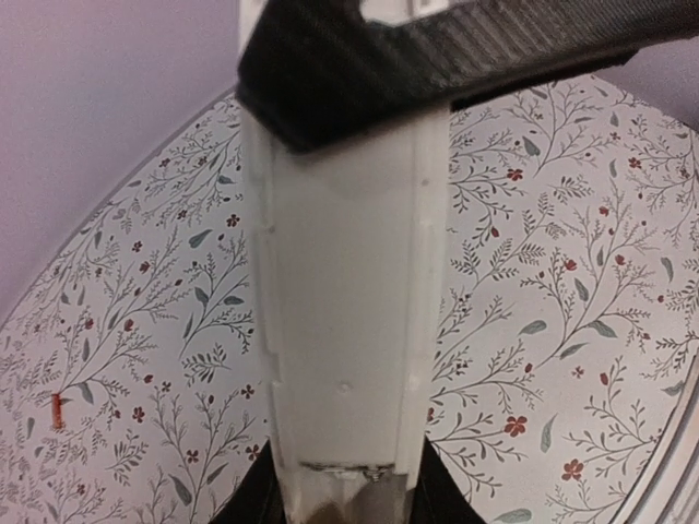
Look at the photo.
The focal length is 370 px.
Question: How far into the scene is the point at column 480, row 391, counting from the camera?
A. 12.6 centimeters B. 2.8 centimeters C. 26.9 centimeters D. 5.9 centimeters
Answer: C. 26.9 centimeters

Question: How much distance separates the camera from the remote seen at column 345, row 316?
A. 3.3 centimeters B. 5.4 centimeters
Answer: B. 5.4 centimeters

Question: For this photo, is the point at column 611, row 274 or the point at column 384, row 70 closer to the camera?
A. the point at column 384, row 70 B. the point at column 611, row 274
Answer: A. the point at column 384, row 70

Question: How far apart, point to point, are the remote seen at column 345, row 316 and the point at column 611, row 274?
A. 10.1 centimeters B. 62.4 centimeters C. 34.0 centimeters D. 18.5 centimeters
Answer: C. 34.0 centimeters

Question: The point at column 635, row 129 and the point at column 549, row 312: which one is nearer to the camera?
A. the point at column 549, row 312 B. the point at column 635, row 129
Answer: A. the point at column 549, row 312

Question: what's the real distance the point at column 480, row 391 to the point at column 246, row 360
A. 20.4 centimeters B. 40.0 centimeters
Answer: A. 20.4 centimeters

